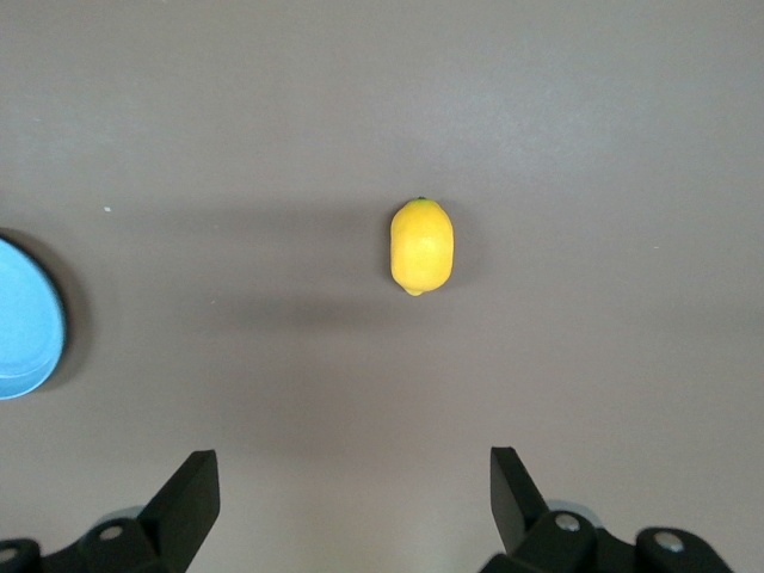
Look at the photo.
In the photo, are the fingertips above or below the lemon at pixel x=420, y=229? Below.
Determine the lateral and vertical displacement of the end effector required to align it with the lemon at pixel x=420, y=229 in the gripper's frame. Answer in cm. 4.4 cm right, 8.2 cm up.
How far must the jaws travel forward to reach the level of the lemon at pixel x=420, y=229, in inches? ~9.7 in.
